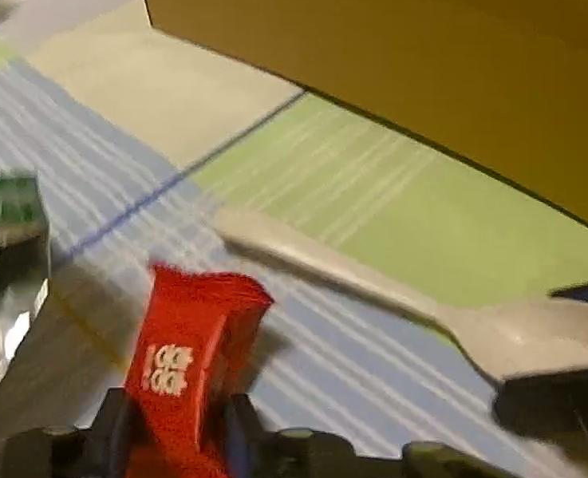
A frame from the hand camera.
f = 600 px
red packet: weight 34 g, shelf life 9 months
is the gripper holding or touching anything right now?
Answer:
its dark fingers are on either side of the lower end of the red packet, but it's hard to tell if they're actually gripping it.
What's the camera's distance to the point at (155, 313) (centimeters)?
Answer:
15.4cm.
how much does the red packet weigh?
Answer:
the red packet weighs 34 g.
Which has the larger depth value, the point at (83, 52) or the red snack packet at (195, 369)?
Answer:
The point at (83, 52).
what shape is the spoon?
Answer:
it has a long, slim handle that widens into a rounded bowl at one end.
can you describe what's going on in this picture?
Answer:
a red wrapped packet and a pale spoon are lying on a checked, striped cloth in blue, green and cream. there's a big yellowish-brown box-like thing at the top right and part of a shiny green and silver item at the left edge. dark gripper parts show along the bottom.
